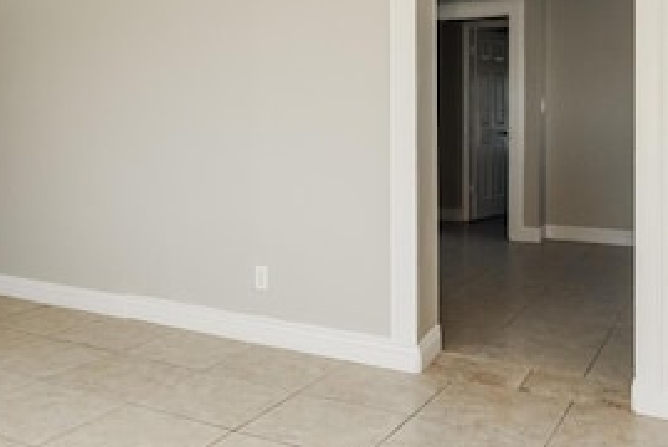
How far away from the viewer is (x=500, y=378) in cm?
378

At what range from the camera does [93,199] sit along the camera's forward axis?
15.1 ft

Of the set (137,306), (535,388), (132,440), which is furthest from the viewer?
(137,306)

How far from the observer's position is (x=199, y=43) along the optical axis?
4.13 meters

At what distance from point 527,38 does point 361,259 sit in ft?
13.9

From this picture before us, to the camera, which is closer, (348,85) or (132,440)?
(132,440)

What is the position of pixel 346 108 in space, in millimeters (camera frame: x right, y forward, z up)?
(51, 3816, 550)

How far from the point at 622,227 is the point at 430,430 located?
4814 millimetres

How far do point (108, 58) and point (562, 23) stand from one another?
4585 millimetres

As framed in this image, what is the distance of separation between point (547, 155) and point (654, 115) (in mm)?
4410

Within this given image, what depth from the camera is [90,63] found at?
14.7ft

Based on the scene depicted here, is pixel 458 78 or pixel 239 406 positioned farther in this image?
pixel 458 78

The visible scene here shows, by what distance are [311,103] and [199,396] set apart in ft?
4.71

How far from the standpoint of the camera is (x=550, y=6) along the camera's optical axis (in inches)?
293

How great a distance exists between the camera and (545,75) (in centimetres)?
752

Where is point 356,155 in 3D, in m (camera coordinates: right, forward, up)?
(0.10, 3.83, 0.33)

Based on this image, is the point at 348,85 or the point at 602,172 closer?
the point at 348,85

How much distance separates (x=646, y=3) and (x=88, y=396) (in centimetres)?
271

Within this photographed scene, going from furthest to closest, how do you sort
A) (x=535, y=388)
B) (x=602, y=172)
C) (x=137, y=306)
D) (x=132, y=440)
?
(x=602, y=172)
(x=137, y=306)
(x=535, y=388)
(x=132, y=440)

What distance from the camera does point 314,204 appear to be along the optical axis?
3.97m

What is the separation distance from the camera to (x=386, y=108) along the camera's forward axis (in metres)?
3.73

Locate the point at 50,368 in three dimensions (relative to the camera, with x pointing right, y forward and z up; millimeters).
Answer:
(-1301, 3717, -656)

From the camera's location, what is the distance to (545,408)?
345 cm
